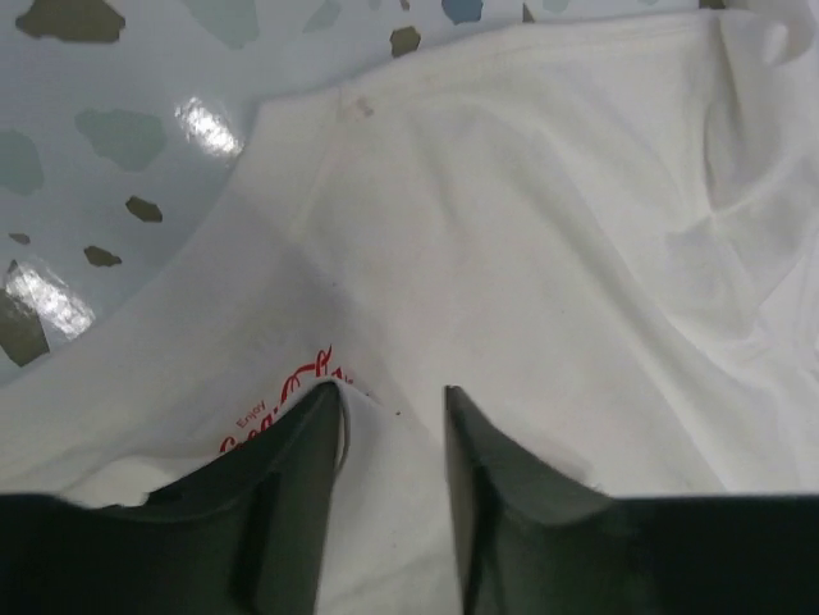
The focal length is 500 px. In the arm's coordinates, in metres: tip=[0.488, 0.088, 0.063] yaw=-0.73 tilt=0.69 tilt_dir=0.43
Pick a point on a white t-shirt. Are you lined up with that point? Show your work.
White t-shirt: at (558, 221)
Going straight down, the gripper lands at: (354, 348)
Offset right in the picture ~ 0.088 m
Offset up in the picture ~ 0.048 m
Picture right, in the arm's axes = (cos(yaw), sin(yaw)) = (cos(-0.73), sin(-0.73)) = (0.745, -0.667)
Picture up, in the arm's axes = (-sin(yaw), cos(yaw)) = (0.667, 0.745)
Move = offset right * picture right + offset up * picture up = 0.088 * (0.745, -0.667) + 0.048 * (0.667, 0.745) = (0.098, -0.023) m
New position = tip + move = (0.488, 0.088) + (0.098, -0.023) = (0.586, 0.065) m
Distance to move = sqrt(0.098**2 + (-0.023)**2) = 0.101 m
Lined up (within 0.02 m)? 0.101 >= 0.02, so no
